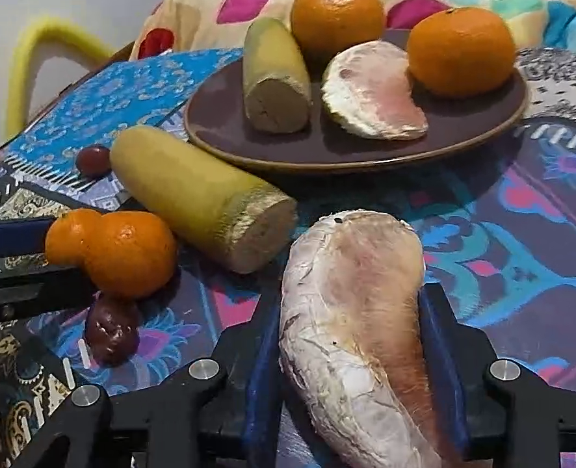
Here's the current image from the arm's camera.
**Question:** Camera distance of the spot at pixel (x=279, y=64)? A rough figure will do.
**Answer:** around 19 cm

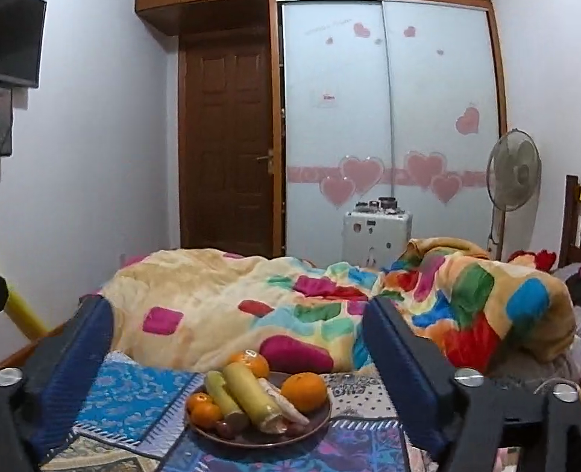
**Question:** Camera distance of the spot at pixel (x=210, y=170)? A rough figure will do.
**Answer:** around 298 cm

